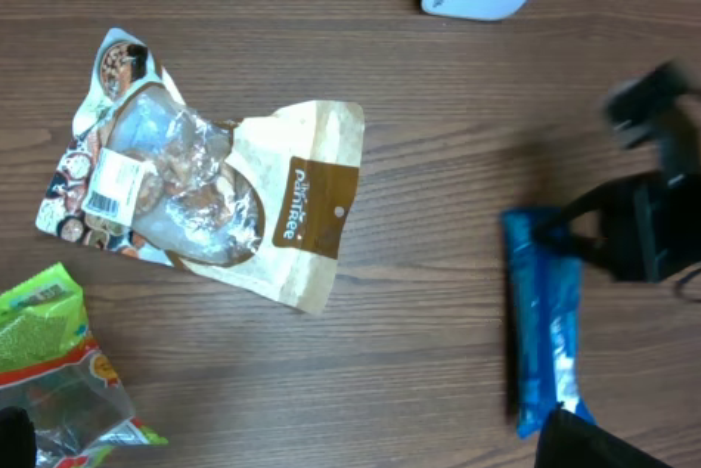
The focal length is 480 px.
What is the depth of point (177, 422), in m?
0.372
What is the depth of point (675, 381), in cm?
43.9
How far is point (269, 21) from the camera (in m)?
0.398
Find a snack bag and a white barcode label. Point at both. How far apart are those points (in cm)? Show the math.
Snack bag: at (213, 198), depth ≈ 35.5 cm
White barcode label: at (111, 192), depth ≈ 34.2 cm
Offset in the image plane ≈ 7.1 cm
Depth offset = 35.5 - 34.2 = 1.3 cm
Distance = sqrt(offset in the image plane^2 + depth offset^2) = sqrt(7.1^2 + 1.3^2) = 7.2 cm
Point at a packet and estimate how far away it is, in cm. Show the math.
Position in the image: (545, 275)
Edges: (516, 323), (577, 319)
Size in the image = sqrt((577 - 516)^2 + (323 - 319)^2) = 61 px
Real size ≈ 4.9 cm
Depth = focal length * real size / size in the image = 480 * 4.9 / 61 = 38.6 cm
